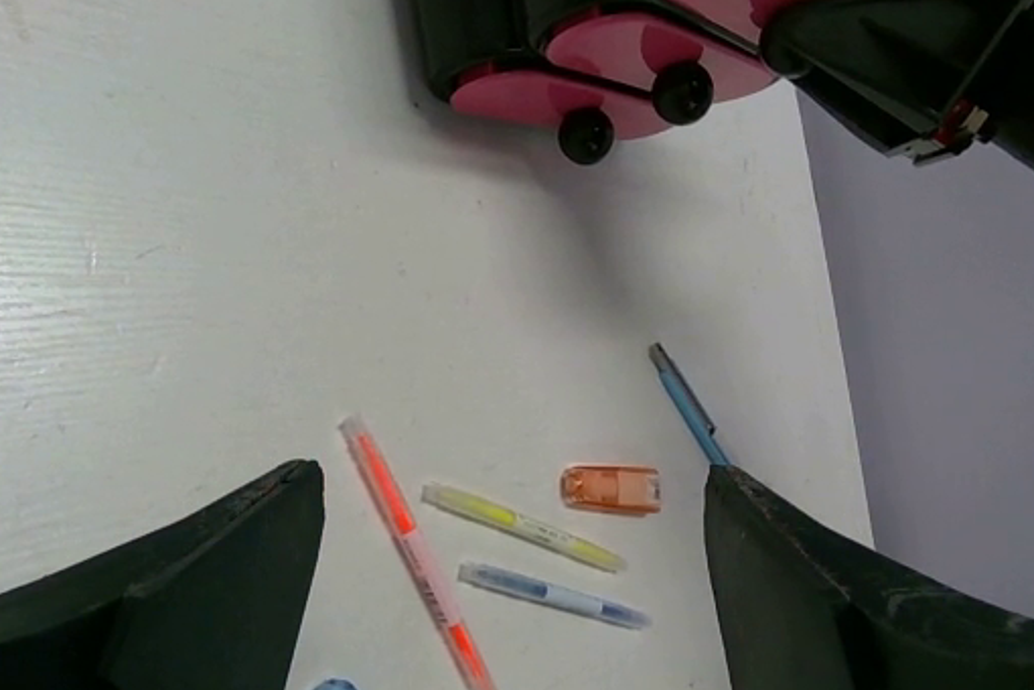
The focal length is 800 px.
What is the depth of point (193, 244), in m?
0.285
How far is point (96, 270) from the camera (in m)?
0.258
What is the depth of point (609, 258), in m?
0.494
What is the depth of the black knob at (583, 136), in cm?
42.2
